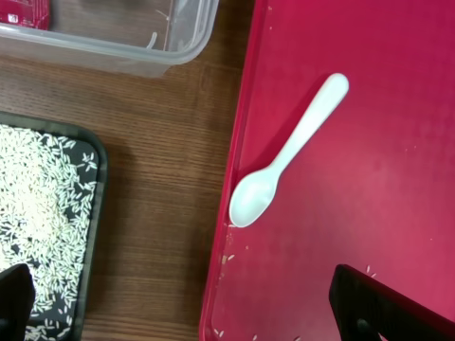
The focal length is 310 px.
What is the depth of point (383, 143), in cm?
28.7
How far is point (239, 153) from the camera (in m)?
0.26
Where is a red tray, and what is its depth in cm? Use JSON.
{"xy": [376, 207], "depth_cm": 29.2}
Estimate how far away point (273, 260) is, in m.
0.28
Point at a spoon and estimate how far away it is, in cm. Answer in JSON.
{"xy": [254, 192], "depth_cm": 26.0}
